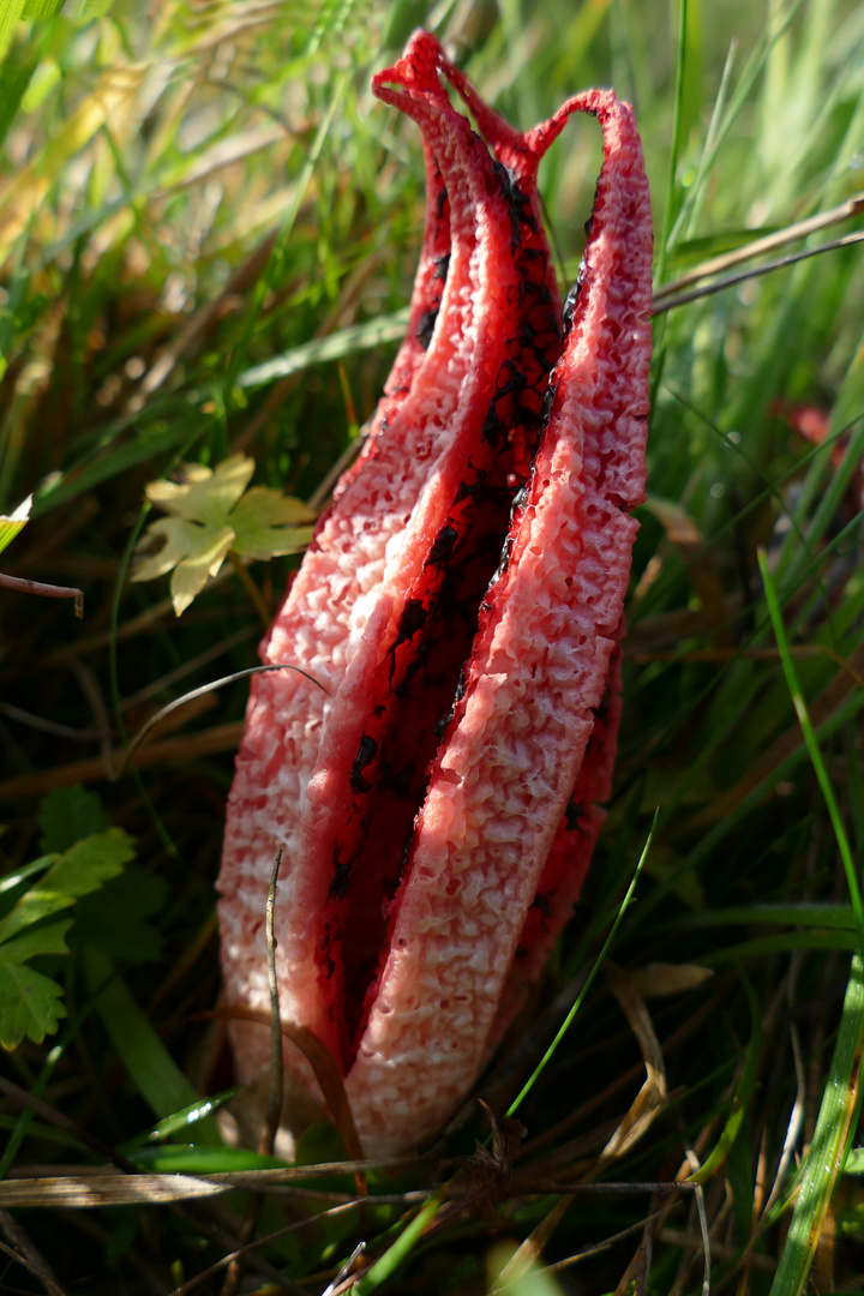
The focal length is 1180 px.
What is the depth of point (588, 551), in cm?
8.2
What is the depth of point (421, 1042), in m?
0.090
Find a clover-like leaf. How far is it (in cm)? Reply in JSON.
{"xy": [215, 527], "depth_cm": 10.7}
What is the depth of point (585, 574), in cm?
8.2
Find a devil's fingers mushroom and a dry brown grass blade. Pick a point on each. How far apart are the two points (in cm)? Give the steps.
Devil's fingers mushroom: pixel (453, 631), depth ≈ 9.3 cm
Dry brown grass blade: pixel (651, 1059), depth ≈ 9.8 cm
Offset in the image plane ≈ 3.9 cm
Depth offset = 9.8 - 9.3 = 0.5 cm
Total distance = √(offset in the image plane² + depth offset²) = √(3.9² + 0.5²) = 3.9 cm
